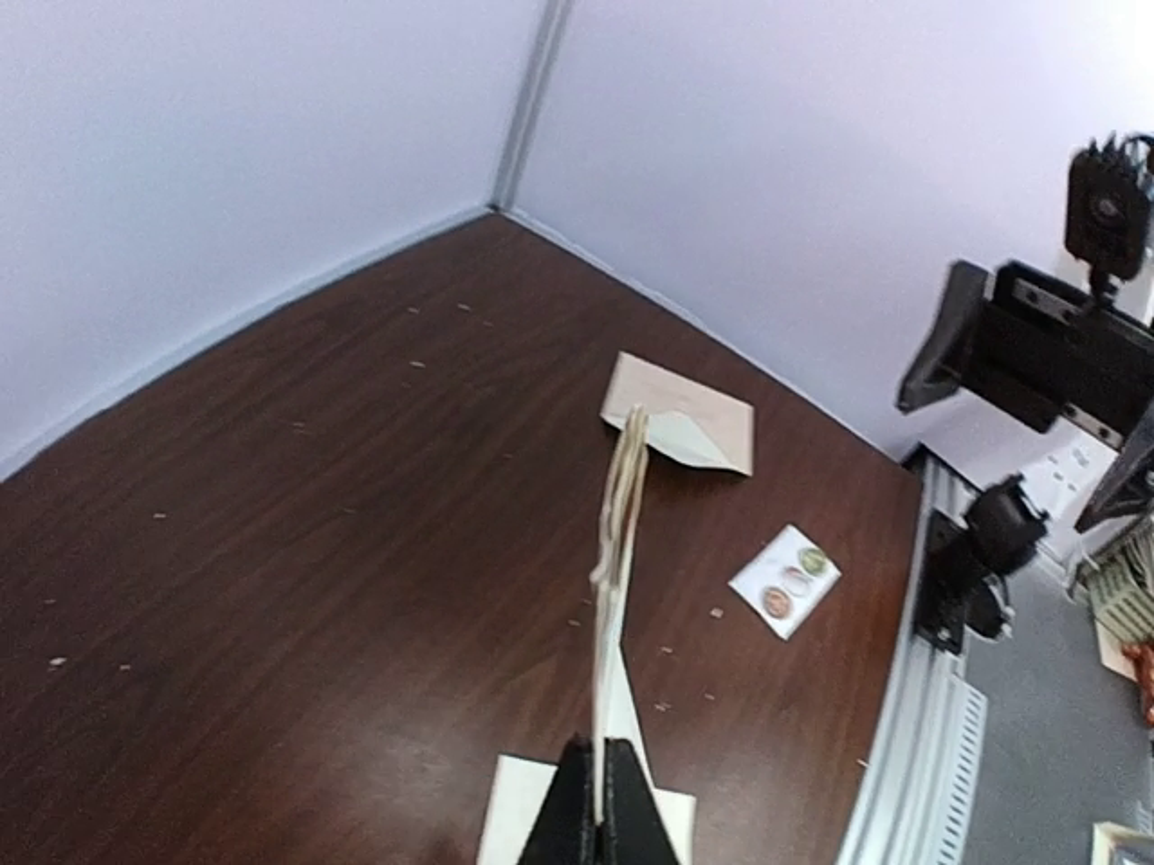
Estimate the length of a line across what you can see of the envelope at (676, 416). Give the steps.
Real size ≈ 16.7 cm
Edges: (610, 389), (753, 449)
Size in pixels = √((753 - 610)² + (449 - 389)²) = 155 px
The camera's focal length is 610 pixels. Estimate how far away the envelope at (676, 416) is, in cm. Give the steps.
Depth = focal length × real size / size in pixels = 610 × 16.7 / 155 = 65.7 cm
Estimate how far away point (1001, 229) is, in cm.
55.1
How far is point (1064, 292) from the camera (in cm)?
20.7
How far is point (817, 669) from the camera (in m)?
0.476
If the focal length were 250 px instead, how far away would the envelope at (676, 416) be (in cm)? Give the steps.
Depth = focal length × real size / size in pixels = 250 × 16.7 / 155 = 26.9 cm
